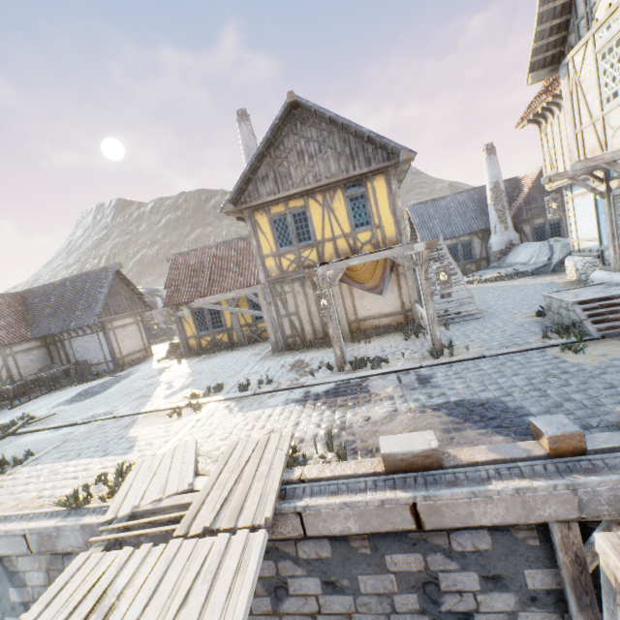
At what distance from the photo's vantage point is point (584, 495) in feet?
11.0

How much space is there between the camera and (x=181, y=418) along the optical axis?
320 inches

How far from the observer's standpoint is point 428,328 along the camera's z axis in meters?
8.83

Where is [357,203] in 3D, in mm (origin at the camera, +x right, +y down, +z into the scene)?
(1781, -3941, 11516)

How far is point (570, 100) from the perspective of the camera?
28.6 ft

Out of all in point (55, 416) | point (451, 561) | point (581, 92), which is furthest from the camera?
point (55, 416)

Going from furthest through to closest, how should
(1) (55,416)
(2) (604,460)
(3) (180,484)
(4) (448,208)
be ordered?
(4) (448,208) → (1) (55,416) → (3) (180,484) → (2) (604,460)

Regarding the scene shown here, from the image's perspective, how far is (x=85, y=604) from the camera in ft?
10.1

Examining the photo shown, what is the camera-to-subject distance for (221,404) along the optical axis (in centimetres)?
851

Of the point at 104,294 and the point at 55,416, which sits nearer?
the point at 55,416

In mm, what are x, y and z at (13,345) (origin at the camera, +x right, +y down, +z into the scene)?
(-15819, 1884, 16516)

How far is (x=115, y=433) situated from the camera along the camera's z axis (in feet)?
27.0

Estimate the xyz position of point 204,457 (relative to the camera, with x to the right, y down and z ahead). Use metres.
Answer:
(-2.00, 2.81, 5.89)

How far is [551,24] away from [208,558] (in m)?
14.0

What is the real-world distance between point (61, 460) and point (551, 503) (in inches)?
374

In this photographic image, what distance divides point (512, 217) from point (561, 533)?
69.3 ft

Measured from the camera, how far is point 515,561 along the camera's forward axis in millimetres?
3711

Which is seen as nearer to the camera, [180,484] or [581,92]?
[180,484]

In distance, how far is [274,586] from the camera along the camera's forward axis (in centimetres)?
432

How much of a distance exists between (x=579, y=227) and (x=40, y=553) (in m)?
18.6

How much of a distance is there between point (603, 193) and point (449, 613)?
10.2 m

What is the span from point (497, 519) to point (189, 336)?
1606 centimetres

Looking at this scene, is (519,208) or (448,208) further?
(448,208)
